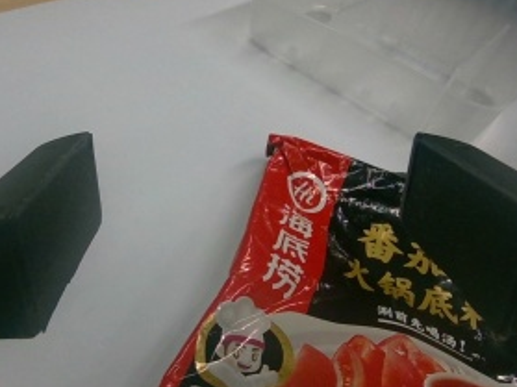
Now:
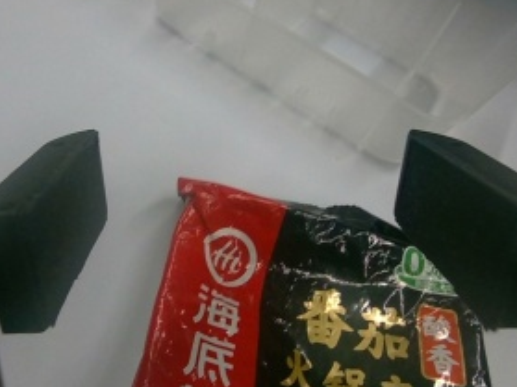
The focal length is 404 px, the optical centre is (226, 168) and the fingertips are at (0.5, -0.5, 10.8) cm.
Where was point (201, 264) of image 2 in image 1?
[286, 191]
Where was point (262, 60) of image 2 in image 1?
[334, 67]
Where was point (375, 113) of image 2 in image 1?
[428, 105]
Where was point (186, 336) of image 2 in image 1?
[274, 229]
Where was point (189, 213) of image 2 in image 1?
[278, 157]
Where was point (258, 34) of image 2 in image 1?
[332, 45]
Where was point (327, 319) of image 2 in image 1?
[382, 243]
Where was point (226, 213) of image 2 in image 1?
[305, 161]
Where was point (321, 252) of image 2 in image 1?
[377, 194]
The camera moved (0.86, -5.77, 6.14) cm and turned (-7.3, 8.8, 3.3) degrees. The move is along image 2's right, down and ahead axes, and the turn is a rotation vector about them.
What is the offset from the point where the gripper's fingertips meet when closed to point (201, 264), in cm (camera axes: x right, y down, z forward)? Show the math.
Match in image 1: (286, 191)
Lens distortion: small
With the camera's turn undone = (286, 191) rotated by (7.3, -8.8, -3.3) degrees = (223, 138)
Shift in y = 138 - 264 = -126 px
Pixels from centre = 138 - 168 = -30 px
Depth = (focal length * move down - pixels from centre * move ahead) / shift = (404 * (-5.77) - (-30) * 6.14) / (-126) = (-2331.08 - (-184.2)) / (-126) = -2146.88 / (-126) = 17.0 cm
Right of the camera = (x - centre x) * depth / focal length = (201 - 226) * 17.0 / 404 = -1.1 cm
Down from the camera = (y - centre y) * depth / focal length = (264 - 168) * 17.0 / 404 = 4.0 cm
Offset = (right, down, depth) - fingertips = (-1.1, 4.0, 17.0) - (0.5, -0.5, 10.8) = (-1.6, 4.5, 6.2) cm
Between the fingers? no
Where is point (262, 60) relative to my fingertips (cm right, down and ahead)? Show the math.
Match in image 1: (334, 67)
Lens distortion: small
With the camera's turn undone = (334, 67) rotated by (7.3, -8.8, -3.3) degrees = (265, 9)
Shift in y = 9 - 60 = -51 px
Pixels from centre = 9 - 168 = -159 px
Depth = (focal length * move down - pixels from centre * move ahead) / shift = (404 * (-5.77) - (-159) * 6.14) / (-51) = (-2331.08 - (-976.26)) / (-51) = -1354.82 / (-51) = 26.6 cm
Right of the camera = (x - centre x) * depth / focal length = (262 - 226) * 26.6 / 404 = 2.4 cm
Down from the camera = (y - centre y) * depth / focal length = (60 - 168) * 26.6 / 404 = -7.1 cm
Offset = (right, down, depth) - fingertips = (2.4, -7.1, 26.6) - (0.5, -0.5, 10.8) = (1.9, -6.6, 15.8) cm
Between the fingers? no
